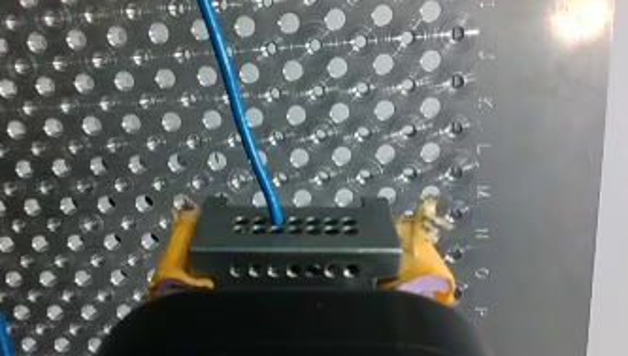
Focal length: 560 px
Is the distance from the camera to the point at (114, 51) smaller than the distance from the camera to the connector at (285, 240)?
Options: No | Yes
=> No
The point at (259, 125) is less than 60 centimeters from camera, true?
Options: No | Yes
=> Yes
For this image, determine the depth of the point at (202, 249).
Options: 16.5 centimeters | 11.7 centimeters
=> 11.7 centimeters
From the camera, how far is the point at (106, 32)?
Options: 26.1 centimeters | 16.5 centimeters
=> 26.1 centimeters
